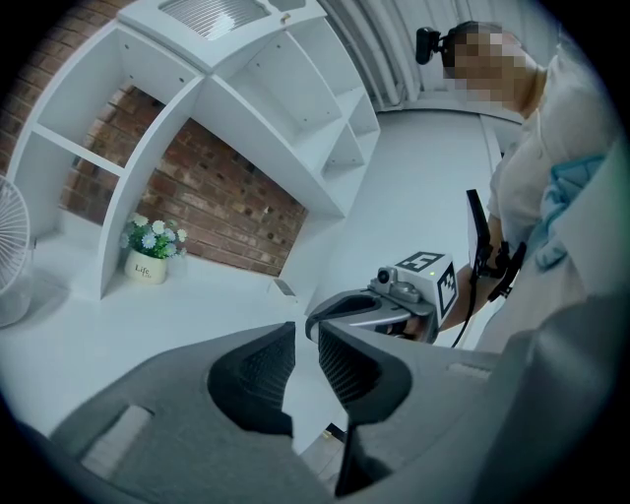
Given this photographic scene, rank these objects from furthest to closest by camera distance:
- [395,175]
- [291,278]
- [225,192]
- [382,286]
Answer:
[395,175], [291,278], [225,192], [382,286]

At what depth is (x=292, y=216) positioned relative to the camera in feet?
2.79

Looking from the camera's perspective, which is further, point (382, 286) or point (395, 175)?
point (395, 175)

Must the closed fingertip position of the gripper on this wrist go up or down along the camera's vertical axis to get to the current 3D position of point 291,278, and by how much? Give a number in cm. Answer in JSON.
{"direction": "down", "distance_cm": 9.6}

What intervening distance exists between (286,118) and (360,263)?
0.89 m

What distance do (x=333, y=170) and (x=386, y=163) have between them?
21.57 inches

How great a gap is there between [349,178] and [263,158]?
0.46m

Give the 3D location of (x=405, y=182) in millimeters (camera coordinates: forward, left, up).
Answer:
(888, -647, 470)

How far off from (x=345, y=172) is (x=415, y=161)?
640 mm

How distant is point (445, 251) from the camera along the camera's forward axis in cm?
66.3

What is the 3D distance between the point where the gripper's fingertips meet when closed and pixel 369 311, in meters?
0.06

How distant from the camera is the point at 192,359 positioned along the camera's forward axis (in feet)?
0.15

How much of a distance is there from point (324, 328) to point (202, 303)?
45.4 cm

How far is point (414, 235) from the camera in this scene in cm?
77.9

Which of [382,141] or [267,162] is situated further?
[382,141]

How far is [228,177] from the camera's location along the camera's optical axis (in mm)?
529

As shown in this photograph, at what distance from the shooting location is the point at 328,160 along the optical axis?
2.630ft

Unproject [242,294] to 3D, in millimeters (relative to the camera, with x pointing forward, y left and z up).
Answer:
(608, 307, -199)

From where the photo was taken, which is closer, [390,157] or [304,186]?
[304,186]

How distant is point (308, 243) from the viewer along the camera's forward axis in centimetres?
77.5

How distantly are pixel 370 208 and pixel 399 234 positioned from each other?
0.28 metres

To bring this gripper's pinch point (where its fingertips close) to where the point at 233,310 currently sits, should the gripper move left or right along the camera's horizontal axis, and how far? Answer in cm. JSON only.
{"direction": "left", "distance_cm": 27.7}

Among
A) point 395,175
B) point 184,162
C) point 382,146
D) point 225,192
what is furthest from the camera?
point 382,146

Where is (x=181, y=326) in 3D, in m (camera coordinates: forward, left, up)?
(0.253, 0.299, -0.176)

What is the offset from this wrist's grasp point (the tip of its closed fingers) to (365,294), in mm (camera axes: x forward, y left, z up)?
(73, -61, -5)

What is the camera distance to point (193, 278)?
460 millimetres

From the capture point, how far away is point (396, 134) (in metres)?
1.02
